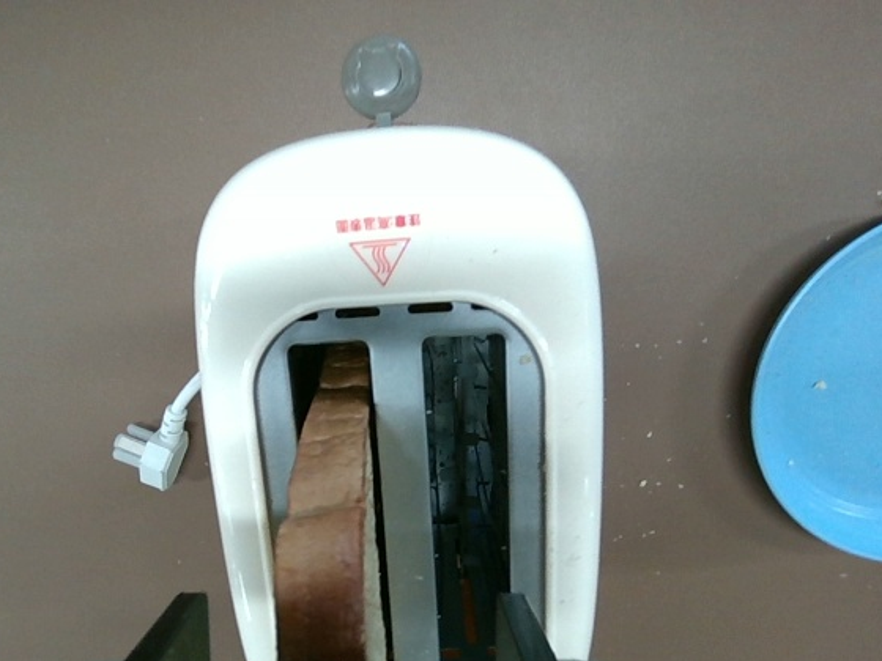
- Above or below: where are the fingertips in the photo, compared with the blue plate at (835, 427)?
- below
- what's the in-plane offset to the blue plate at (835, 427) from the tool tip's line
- right 26.0 centimeters and up 2.3 centimeters
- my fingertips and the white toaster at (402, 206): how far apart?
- about 11.3 centimeters
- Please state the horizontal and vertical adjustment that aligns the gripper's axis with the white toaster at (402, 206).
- right 1.3 centimeters and up 11.1 centimeters
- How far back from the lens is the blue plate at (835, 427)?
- about 34.0 centimeters
